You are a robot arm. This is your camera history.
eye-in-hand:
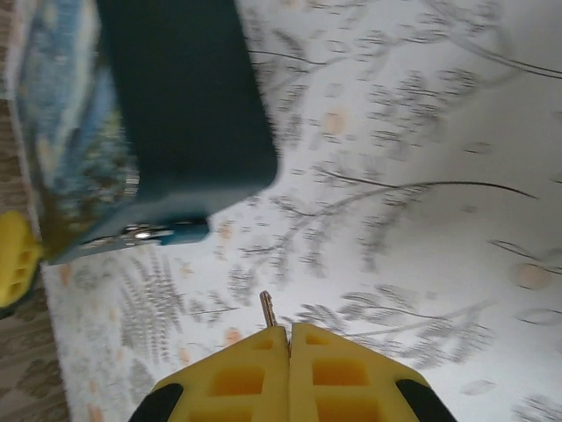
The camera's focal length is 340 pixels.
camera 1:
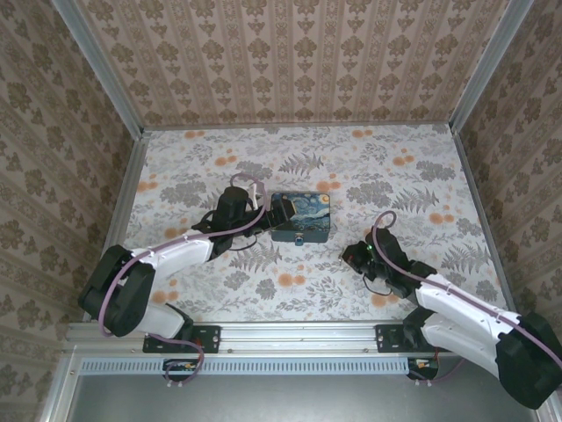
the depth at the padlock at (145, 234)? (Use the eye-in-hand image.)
Roughly 19.1 cm.

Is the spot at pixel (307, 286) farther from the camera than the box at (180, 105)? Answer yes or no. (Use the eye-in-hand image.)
Yes.

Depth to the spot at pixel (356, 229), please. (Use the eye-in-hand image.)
Roughly 14.3 cm.

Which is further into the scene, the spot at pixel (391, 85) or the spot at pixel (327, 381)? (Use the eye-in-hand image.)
The spot at pixel (391, 85).

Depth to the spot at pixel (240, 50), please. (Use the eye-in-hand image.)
Roughly 17.1 cm.

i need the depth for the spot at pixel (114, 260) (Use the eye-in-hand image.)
Roughly 34.7 cm.

